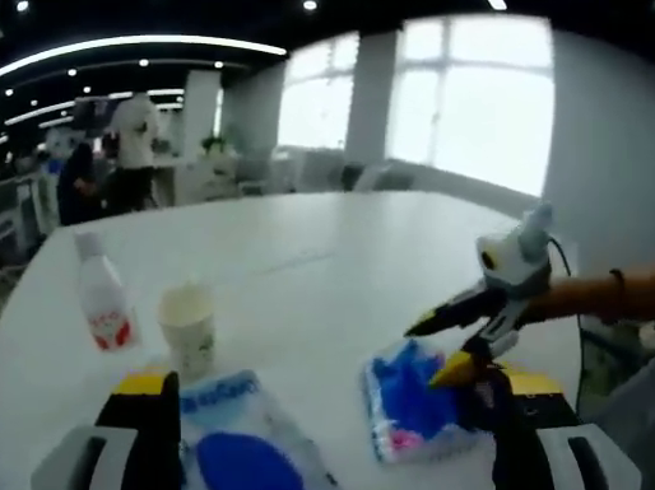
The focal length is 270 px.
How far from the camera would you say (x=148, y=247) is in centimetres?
53.9

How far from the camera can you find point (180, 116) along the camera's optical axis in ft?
14.427

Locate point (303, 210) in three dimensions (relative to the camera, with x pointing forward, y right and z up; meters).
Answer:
(0.946, -0.083, 0.121)

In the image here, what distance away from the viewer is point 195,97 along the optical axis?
425.4 cm

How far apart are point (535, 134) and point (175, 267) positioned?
96.41 inches

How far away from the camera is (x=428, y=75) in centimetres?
221.4

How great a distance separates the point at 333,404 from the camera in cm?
24.0

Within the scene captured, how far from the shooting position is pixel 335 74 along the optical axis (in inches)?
123.02

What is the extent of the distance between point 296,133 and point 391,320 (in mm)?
4042

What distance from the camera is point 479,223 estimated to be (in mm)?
1158

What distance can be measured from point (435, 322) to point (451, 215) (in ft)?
3.359

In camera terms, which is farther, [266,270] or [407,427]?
[266,270]

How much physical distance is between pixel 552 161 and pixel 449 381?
7.376ft

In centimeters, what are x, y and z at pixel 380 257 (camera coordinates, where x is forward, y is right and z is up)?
(61.7, 12.2, -2.9)

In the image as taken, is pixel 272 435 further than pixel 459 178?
No

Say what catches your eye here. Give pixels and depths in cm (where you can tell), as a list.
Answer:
- small white bottle (101,295)
- paper cup (189,331): 22.4 cm
- white table (337,280): 49.3 cm

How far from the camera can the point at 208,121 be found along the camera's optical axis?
4.574 metres

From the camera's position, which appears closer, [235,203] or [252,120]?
[235,203]
